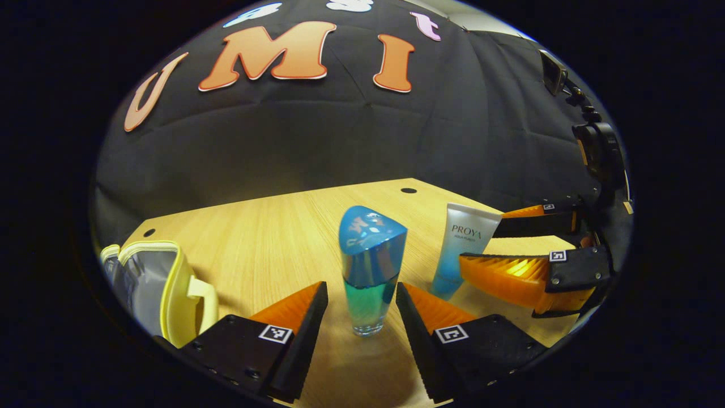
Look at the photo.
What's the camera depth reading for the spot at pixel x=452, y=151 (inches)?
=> 27.0 inches.
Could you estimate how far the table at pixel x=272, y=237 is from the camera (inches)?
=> 12.7 inches.
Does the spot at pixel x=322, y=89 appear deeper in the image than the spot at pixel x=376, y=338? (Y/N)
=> Y.
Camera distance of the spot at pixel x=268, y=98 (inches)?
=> 14.6 inches.
